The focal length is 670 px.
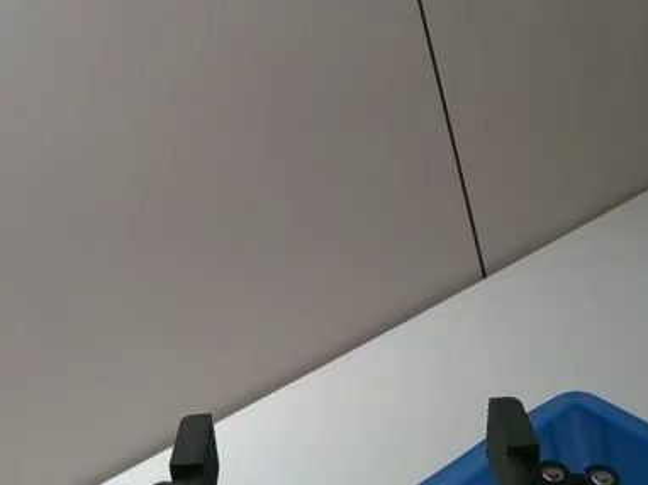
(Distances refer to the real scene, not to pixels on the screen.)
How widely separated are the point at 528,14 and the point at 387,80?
163mm

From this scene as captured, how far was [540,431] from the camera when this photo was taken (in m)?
0.340

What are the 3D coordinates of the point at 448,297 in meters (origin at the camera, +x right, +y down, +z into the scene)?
(0.117, 0.051, 0.634)

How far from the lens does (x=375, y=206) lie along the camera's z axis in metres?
0.575

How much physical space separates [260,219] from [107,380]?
164mm

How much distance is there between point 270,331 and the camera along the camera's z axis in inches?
21.69

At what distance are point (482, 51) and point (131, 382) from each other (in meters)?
0.408

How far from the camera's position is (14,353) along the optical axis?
456mm

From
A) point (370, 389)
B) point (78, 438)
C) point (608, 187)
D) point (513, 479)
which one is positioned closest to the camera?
point (513, 479)

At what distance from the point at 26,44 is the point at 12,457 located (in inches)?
11.15

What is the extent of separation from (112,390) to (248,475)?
117mm

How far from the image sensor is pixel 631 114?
69.5 cm

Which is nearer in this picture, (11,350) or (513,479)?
(513,479)

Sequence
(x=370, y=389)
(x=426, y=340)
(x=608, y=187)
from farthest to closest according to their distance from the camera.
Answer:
(x=608, y=187) → (x=426, y=340) → (x=370, y=389)

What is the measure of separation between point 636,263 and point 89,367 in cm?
46.8

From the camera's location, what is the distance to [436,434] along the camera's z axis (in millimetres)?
467

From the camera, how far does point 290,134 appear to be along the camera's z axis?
1.721 feet

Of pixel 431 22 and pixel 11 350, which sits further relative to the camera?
pixel 431 22

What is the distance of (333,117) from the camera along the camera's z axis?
1.771 feet

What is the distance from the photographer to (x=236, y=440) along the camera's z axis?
1.705ft

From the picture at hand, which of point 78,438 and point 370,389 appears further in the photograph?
point 370,389

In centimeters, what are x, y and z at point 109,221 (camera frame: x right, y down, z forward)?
(-15.2, -1.5, 47.0)

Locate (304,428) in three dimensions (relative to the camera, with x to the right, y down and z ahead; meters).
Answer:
(-0.015, 0.139, 0.511)
